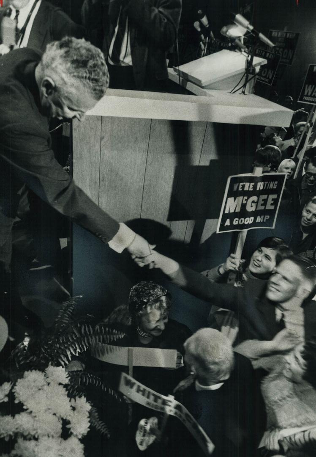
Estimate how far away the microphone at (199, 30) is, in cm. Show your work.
Edge pixels: (196, 21), (203, 41)
Physical span across the view ≈ 11.3 cm
Span in the image = √((203 - 196)² + (41 - 21)²) = 21 px
Focal length ≈ 390 px
Depth = focal length · physical span / span in the image = 390 · 11.3 / 21 = 209.9 cm
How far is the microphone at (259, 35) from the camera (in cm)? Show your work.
Edge pixels: (234, 16), (274, 45)
Physical span across the view ≈ 26.2 cm
Span in the image = √((274 - 234)² + (45 - 16)²) = 49 px
Depth = focal length · physical span / span in the image = 390 · 26.2 / 49 = 208.5 cm
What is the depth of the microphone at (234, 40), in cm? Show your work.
Edge pixels: (235, 25), (235, 50)
Physical span across the view ≈ 13.6 cm
Span in the image = 50 - 25 = 25 px
Depth = focal length · physical span / span in the image = 390 · 13.6 / 25 = 212.2 cm
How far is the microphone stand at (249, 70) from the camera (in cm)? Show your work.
Edge pixels: (255, 38), (243, 94)
Physical span across the view ≈ 31.3 cm
Span in the image = √((255 - 243)² + (94 - 38)²) = 57 px
Depth = focal length · physical span / span in the image = 390 · 31.3 / 57 = 214.2 cm
